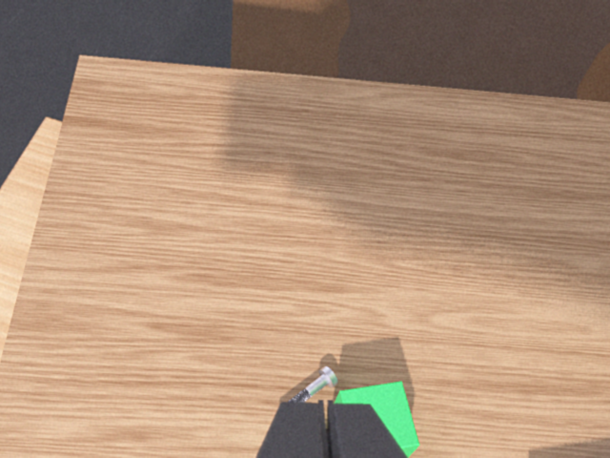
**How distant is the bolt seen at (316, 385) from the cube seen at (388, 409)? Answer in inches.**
1.4 inches

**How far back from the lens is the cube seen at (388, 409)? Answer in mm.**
290 millimeters

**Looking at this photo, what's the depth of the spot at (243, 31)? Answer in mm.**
789 millimeters

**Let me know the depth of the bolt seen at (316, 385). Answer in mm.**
313 millimeters

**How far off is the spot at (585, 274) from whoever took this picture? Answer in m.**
0.367 meters

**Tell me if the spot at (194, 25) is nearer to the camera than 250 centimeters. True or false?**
true

